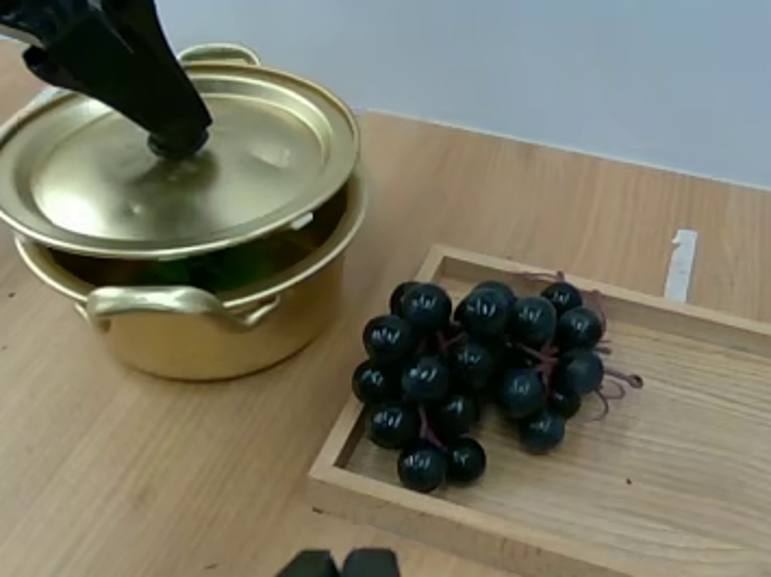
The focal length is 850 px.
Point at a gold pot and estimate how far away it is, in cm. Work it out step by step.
Pixel: (109, 220)
Endpoints: (35, 275), (357, 163)
Size in pixels = √((357 - 35)² + (275 - 163)²) = 341 px
Physical size ≈ 15.0 cm
Depth = focal length · physical size / size in pixels = 850 · 15.0 / 341 = 37.4 cm
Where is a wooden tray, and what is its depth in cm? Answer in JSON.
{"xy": [765, 502], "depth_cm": 36.4}
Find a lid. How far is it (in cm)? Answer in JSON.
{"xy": [74, 178], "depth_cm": 37.9}
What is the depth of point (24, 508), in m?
0.364
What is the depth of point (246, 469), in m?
0.381
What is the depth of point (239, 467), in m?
0.382
